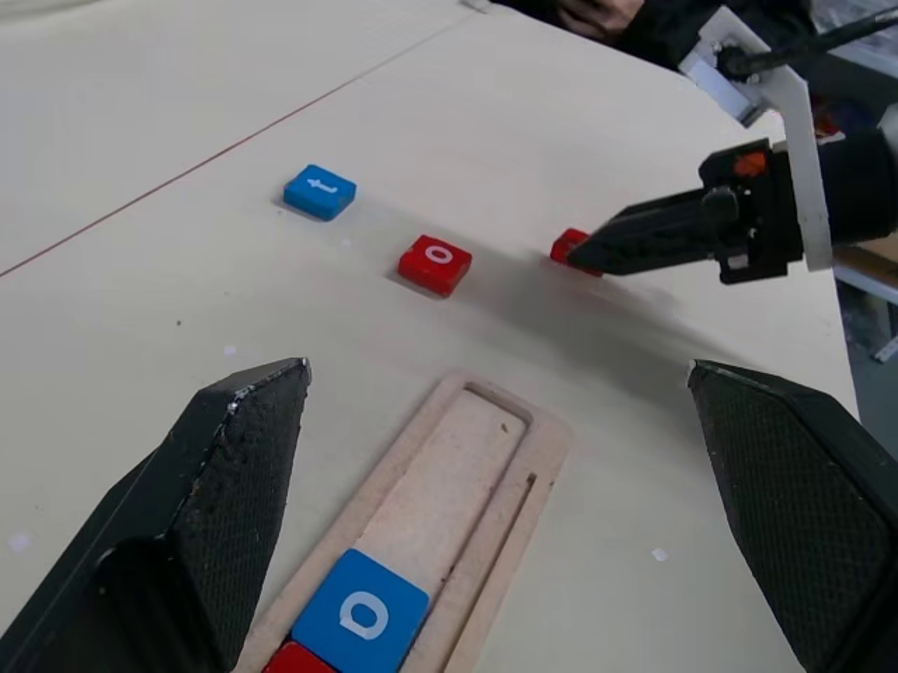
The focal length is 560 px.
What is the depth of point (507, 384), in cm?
23.8
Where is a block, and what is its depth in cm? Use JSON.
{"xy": [359, 623], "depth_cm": 15.9}
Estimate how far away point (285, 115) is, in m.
0.34
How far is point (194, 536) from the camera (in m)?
0.06
